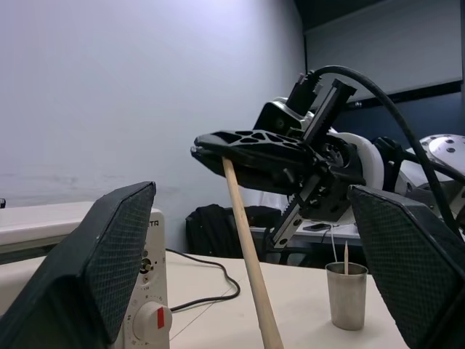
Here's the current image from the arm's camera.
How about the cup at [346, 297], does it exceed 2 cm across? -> yep
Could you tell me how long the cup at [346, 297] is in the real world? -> 8.1 cm
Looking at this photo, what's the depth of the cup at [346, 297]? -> 41.2 cm
